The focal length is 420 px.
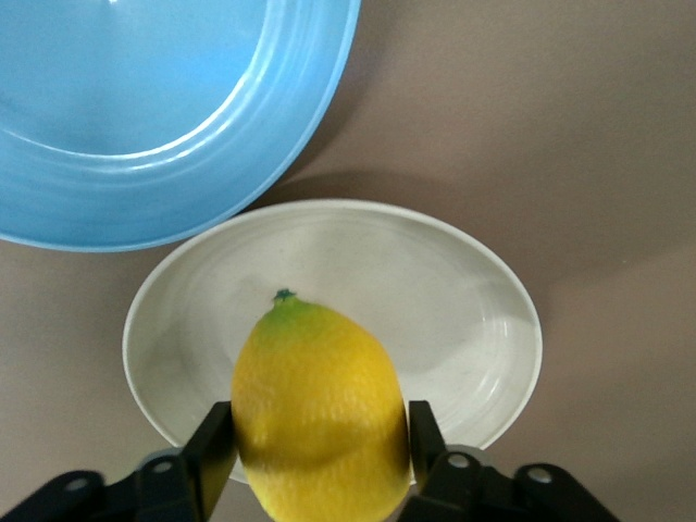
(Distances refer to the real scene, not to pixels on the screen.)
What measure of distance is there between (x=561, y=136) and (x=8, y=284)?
10.42 inches

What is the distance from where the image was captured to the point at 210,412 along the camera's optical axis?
14.5 cm

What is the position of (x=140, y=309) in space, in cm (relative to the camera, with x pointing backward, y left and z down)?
(-17.4, 8.7, 1.9)

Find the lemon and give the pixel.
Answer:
(321, 408)

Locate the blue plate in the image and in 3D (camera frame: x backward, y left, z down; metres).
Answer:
[163, 108], at (-0.151, 0.067, -0.056)

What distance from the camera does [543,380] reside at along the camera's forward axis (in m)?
0.239

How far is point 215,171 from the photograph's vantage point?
15.6cm

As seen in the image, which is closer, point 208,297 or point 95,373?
point 208,297

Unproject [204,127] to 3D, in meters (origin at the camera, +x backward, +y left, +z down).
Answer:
(-0.154, 0.054, -0.050)

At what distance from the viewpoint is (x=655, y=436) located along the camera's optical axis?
267mm

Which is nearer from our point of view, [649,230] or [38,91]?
[38,91]

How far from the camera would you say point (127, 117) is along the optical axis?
0.153 meters

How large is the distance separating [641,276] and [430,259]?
108 mm

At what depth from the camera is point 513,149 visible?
0.173 m

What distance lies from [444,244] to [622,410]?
0.576 ft

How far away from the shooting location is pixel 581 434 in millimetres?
266

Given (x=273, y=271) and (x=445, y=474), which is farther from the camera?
(x=273, y=271)

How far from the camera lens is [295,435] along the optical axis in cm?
12.9

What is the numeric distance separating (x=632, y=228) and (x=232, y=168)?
176 millimetres
